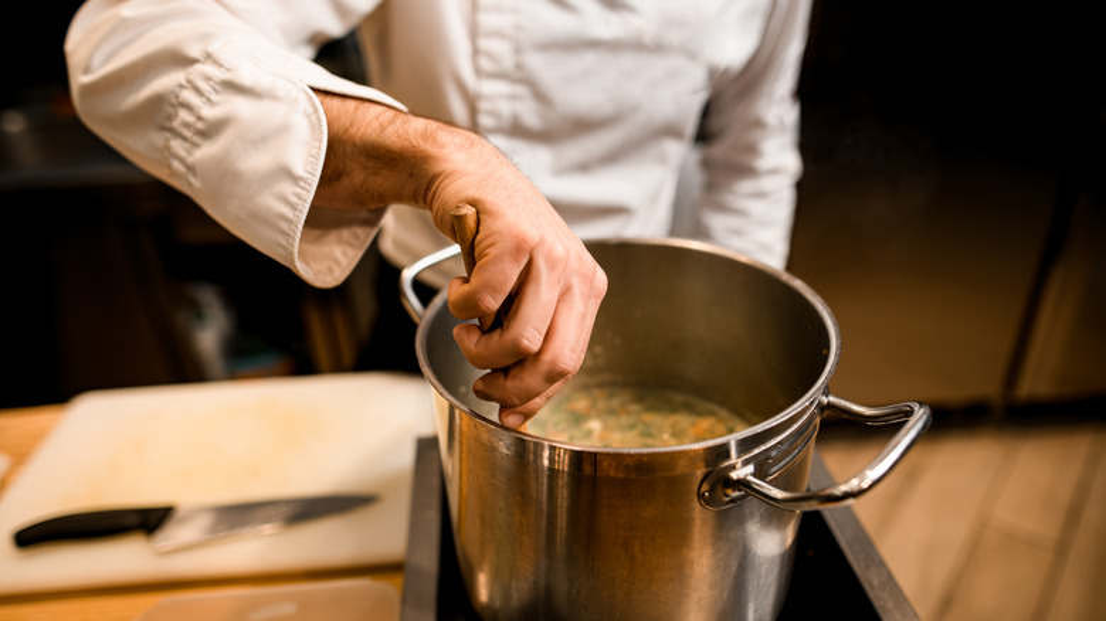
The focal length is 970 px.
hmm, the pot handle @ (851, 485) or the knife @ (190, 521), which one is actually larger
The knife.
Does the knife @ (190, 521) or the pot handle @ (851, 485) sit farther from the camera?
The knife.
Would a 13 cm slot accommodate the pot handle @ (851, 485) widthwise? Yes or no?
Yes.
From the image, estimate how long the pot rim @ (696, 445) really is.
25.0 cm.
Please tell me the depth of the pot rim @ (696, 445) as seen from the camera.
56.1 cm.
